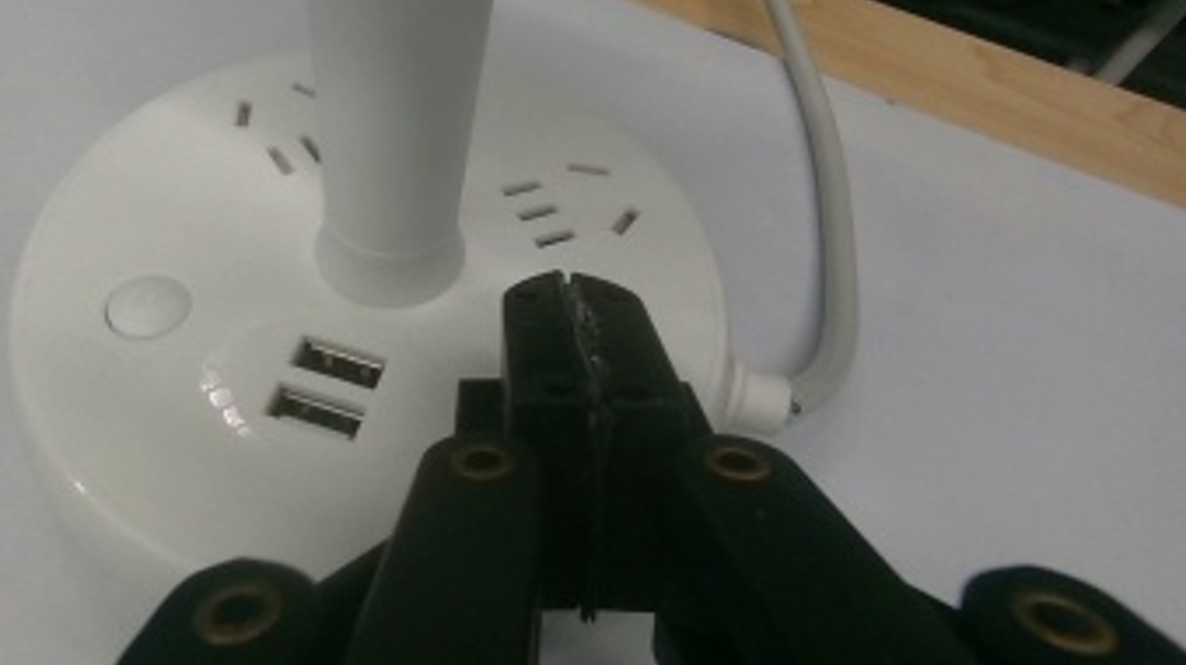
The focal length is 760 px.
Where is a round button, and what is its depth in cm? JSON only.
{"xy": [148, 306], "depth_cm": 11.5}
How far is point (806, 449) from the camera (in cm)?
15.0
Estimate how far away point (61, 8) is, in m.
0.200
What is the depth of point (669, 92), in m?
0.215
